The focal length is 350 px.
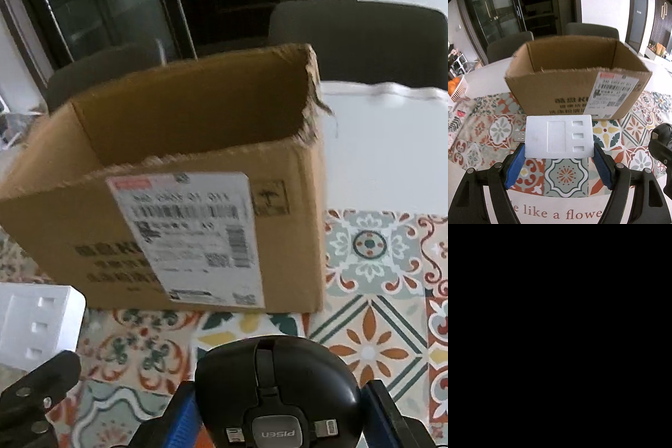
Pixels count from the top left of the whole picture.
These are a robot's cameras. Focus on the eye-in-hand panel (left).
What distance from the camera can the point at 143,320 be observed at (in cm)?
29.1

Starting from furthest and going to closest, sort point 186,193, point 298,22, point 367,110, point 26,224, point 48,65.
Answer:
point 48,65, point 298,22, point 367,110, point 26,224, point 186,193

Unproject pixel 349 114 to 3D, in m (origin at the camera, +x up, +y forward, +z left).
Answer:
(0.158, 0.439, -0.163)

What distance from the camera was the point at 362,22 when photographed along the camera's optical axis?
1.878 ft

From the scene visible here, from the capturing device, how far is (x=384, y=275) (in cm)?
25.6

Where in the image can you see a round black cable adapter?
(278,409)

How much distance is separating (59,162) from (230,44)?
3175mm

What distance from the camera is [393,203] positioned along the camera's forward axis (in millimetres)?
307

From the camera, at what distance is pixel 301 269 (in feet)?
0.672

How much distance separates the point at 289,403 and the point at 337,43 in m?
0.701

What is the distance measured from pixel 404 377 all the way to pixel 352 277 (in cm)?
9.3

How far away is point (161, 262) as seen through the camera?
227 millimetres

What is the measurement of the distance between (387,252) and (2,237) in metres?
0.546

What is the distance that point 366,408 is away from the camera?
88 mm

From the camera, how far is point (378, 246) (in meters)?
0.277

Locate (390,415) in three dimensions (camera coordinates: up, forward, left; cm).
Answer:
(-5.0, 7.3, -4.3)

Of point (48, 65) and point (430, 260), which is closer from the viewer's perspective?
point (430, 260)

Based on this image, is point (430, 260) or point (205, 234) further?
point (430, 260)
